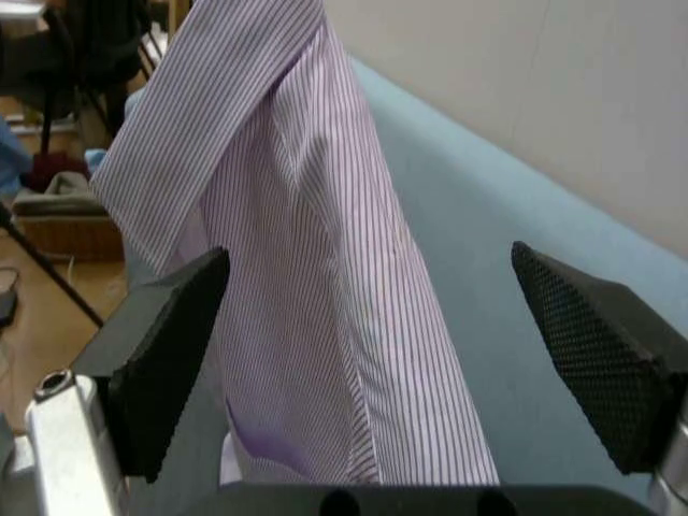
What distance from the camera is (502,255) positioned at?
0.639m

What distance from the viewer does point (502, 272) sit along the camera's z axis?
2.119 ft

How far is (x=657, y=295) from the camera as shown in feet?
1.525

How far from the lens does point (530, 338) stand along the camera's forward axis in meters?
0.599
